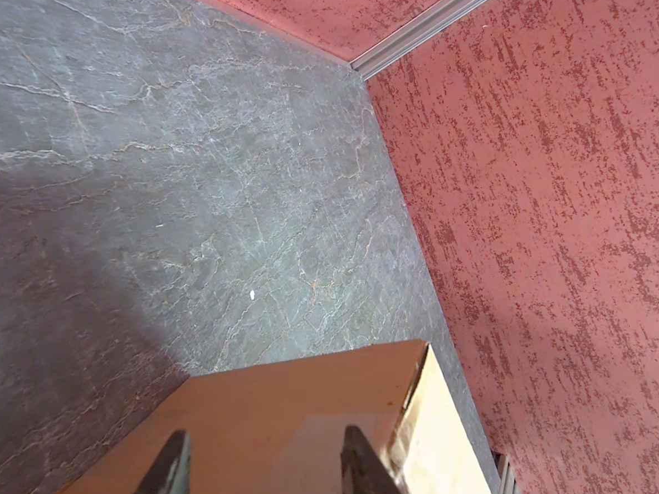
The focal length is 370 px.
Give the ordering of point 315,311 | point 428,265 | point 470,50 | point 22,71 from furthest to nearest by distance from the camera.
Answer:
point 428,265 > point 470,50 > point 315,311 > point 22,71

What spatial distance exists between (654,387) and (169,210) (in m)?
0.732

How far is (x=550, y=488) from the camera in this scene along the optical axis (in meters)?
0.736

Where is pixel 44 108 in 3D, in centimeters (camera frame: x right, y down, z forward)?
(-17.5, -8.0, 20.3)

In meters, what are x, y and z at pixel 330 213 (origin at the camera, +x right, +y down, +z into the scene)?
(-0.003, -0.039, 0.467)

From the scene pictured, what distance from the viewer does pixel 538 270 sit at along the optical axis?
687 mm

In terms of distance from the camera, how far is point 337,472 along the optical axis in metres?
0.108

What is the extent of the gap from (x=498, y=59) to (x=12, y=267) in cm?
71.8

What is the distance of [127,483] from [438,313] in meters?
0.589

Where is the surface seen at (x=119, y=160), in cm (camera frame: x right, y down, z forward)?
(-14.6, -5.6, 23.9)

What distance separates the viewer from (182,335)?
0.248 meters

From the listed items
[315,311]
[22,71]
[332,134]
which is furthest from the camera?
[332,134]

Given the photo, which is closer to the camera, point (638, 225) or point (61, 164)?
point (61, 164)

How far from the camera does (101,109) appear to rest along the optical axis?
23.6cm

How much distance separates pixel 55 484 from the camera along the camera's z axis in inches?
6.54

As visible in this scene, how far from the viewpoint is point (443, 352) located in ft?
2.136

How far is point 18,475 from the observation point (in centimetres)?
15.4

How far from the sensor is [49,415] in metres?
0.170

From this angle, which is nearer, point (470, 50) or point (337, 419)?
point (337, 419)

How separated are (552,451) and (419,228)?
0.416 metres

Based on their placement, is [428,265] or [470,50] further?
[428,265]

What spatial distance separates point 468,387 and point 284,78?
558 mm

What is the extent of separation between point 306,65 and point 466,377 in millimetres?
601
